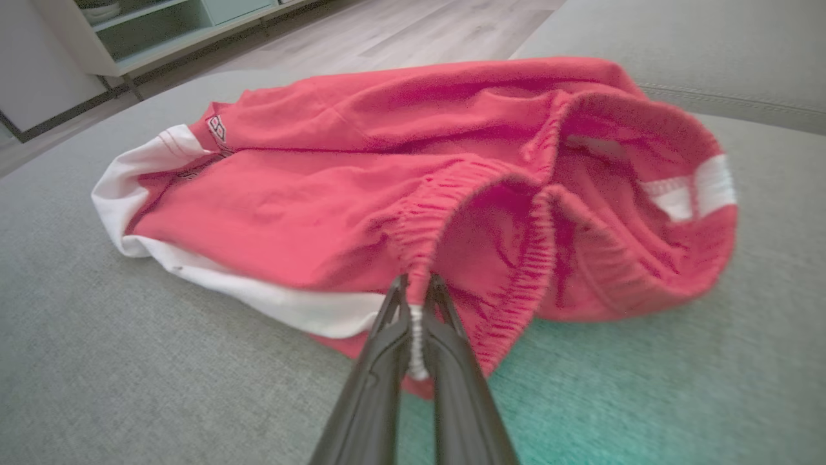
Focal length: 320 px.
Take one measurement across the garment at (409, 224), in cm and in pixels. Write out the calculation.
Physical size ≈ 27.5 cm
Edge pixels: (123, 252), (733, 193)
Size in pixels = √((733 - 123)² + (252 - 193)²) = 613 px
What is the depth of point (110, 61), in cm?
133.8
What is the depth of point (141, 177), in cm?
18.9
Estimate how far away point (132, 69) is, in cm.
140.2
